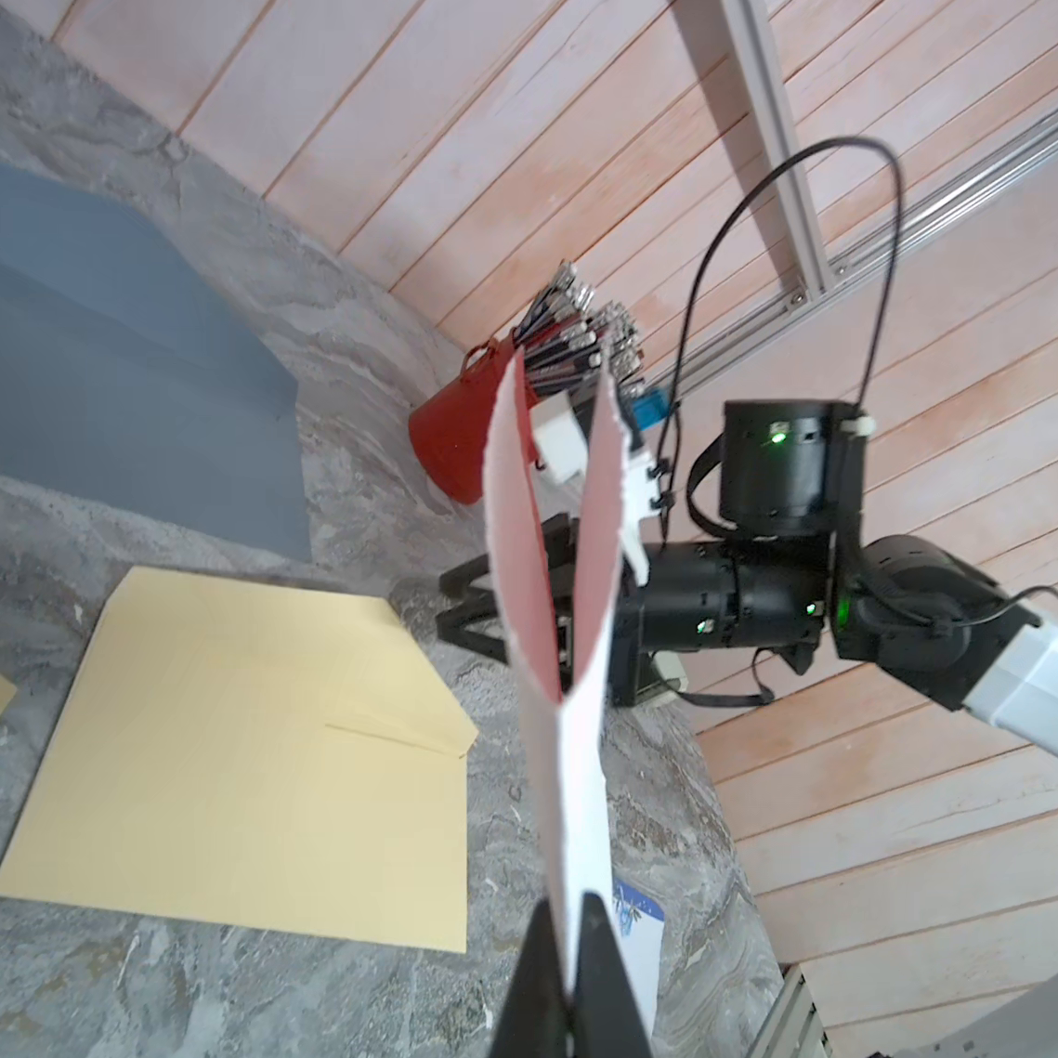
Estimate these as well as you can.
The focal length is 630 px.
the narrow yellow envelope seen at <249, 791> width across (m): 0.15
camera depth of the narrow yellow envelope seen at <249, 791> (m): 0.28
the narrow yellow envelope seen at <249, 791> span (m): 0.21
